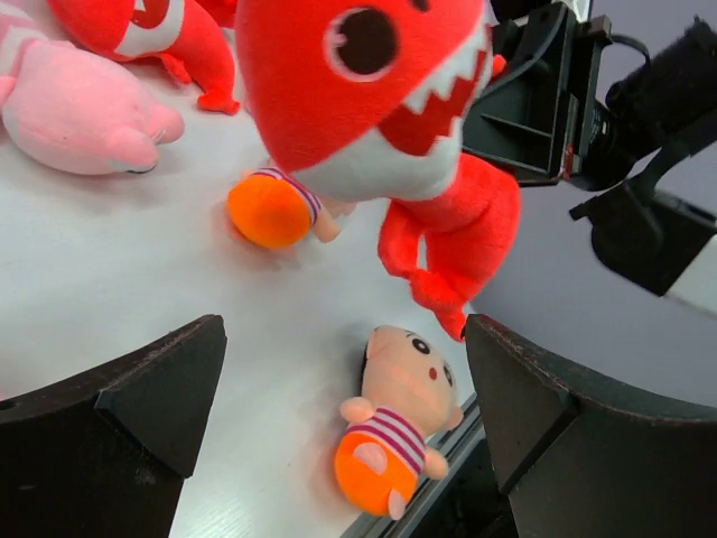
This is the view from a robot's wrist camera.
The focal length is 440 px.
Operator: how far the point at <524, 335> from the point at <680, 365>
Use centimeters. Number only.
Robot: 21.2
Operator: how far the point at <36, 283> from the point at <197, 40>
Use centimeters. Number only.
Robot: 29.9
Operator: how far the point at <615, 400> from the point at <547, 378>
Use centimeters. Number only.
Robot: 1.5
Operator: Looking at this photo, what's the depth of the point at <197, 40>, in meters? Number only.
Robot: 0.461
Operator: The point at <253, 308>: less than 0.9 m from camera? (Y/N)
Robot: Y
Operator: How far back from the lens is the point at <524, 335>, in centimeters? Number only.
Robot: 72.0
